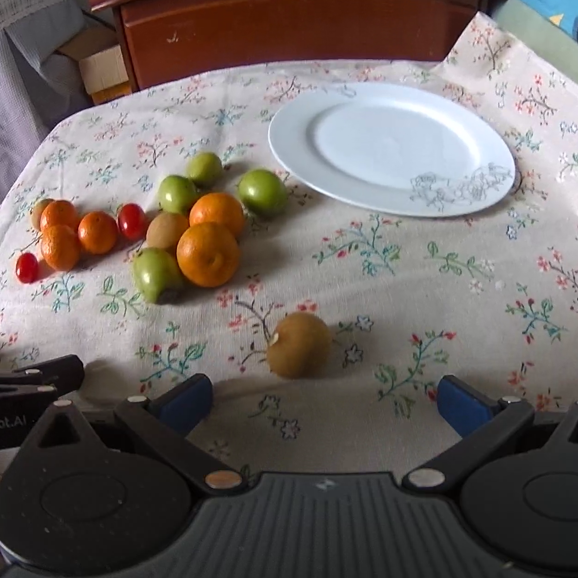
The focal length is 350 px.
the brown round fruit located at (299, 345) width estimate = 2.6 cm
the brown round fruit located at (299, 345) compared to the dark wooden cabinet located at (292, 33), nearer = the brown round fruit
the white plate located at (392, 148)/the largest green fruit located at (157, 274) farther from lens = the white plate
